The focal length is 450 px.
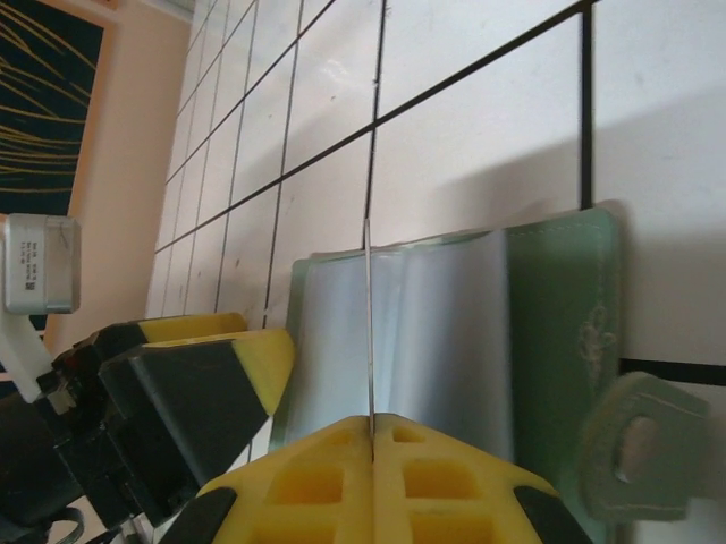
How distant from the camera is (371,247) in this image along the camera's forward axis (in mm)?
192

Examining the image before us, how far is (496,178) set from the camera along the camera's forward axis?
0.464 feet

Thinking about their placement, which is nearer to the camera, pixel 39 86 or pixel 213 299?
pixel 213 299

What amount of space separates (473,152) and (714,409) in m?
0.099

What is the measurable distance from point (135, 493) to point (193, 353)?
5.5cm

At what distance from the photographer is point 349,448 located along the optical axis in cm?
7.6

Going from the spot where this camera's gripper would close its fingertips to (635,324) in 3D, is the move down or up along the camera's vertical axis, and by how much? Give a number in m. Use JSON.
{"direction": "up", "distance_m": 0.023}

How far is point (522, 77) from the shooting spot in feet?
0.457

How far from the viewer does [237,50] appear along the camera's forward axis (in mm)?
428

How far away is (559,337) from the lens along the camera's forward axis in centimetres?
11.3

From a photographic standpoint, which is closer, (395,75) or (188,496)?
(188,496)

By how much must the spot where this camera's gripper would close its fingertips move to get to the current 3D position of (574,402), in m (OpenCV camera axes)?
(0.049, -0.004, 0.015)

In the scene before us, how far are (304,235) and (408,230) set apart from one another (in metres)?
0.089

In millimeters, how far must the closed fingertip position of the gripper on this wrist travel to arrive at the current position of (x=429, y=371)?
51

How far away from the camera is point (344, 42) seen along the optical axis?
244mm

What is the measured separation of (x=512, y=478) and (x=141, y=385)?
0.463 feet

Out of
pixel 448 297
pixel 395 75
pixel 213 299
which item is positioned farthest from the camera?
pixel 213 299

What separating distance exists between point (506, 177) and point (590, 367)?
6.2 cm

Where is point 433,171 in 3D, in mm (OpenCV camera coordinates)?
(27, -39, 167)

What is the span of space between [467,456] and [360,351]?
0.353 ft

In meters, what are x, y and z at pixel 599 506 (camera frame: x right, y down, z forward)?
(0.045, 0.043, 0.083)

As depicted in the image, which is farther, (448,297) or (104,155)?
(104,155)

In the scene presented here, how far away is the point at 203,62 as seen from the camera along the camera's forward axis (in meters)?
0.551

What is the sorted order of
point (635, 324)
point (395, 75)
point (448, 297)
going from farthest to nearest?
point (395, 75)
point (448, 297)
point (635, 324)

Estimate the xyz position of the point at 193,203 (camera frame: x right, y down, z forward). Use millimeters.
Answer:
(-181, -78, 477)

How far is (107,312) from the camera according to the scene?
62.9 centimetres

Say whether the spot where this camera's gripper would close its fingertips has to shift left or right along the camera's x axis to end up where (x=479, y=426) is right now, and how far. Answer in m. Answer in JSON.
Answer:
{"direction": "right", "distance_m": 0.029}
